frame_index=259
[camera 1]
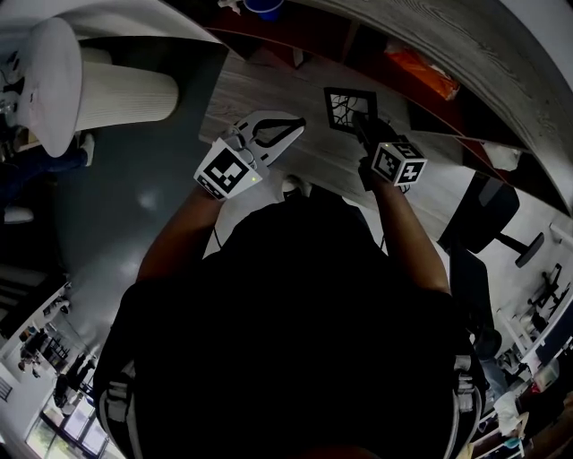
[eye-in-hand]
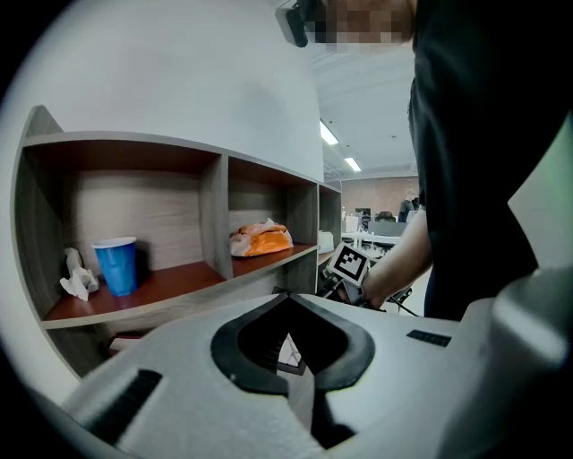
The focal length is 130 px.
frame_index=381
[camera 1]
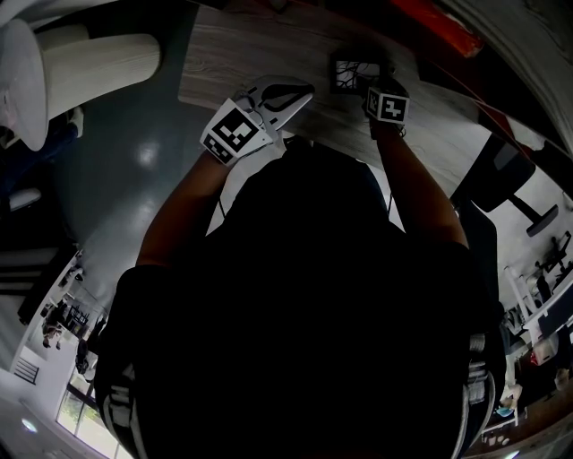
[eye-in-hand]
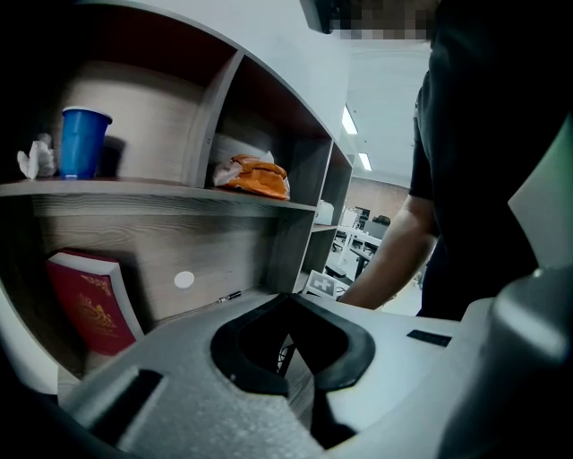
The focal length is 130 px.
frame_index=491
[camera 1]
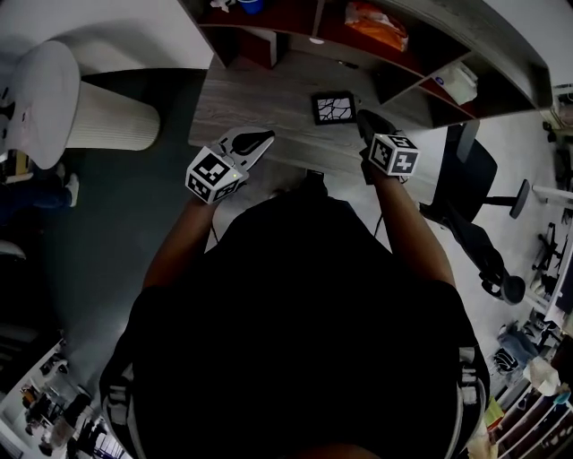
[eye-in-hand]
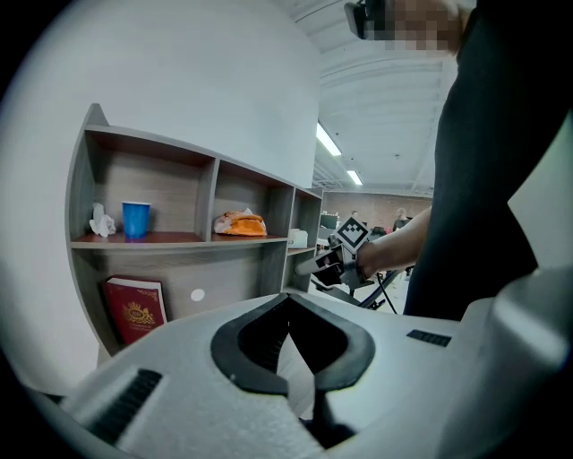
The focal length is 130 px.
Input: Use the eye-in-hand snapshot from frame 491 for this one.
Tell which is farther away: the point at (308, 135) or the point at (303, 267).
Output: The point at (308, 135).
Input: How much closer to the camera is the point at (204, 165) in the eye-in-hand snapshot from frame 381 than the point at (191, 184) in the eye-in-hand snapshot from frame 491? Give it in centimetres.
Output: 21.9 centimetres.
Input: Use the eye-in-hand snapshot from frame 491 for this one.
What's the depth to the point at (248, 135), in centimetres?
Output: About 47.0 centimetres.
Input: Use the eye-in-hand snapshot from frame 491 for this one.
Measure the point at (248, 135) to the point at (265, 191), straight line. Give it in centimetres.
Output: About 24.8 centimetres.
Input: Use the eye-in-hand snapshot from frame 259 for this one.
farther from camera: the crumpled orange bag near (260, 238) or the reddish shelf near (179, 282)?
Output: The crumpled orange bag.
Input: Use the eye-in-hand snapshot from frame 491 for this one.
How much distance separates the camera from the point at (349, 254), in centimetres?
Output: About 26.8 centimetres.
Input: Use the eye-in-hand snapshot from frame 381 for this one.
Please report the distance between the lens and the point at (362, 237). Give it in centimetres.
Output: About 225.6 centimetres.
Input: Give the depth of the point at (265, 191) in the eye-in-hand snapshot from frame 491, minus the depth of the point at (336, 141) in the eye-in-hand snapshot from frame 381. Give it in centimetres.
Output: 22.8 centimetres.
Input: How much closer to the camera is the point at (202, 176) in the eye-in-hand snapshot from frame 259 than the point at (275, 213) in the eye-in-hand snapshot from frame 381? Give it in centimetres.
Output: 19.8 centimetres.
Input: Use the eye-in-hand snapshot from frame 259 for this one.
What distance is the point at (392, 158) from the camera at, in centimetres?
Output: About 317.1 centimetres.
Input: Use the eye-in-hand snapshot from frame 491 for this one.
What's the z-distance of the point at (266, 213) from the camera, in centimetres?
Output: About 61.6 centimetres.
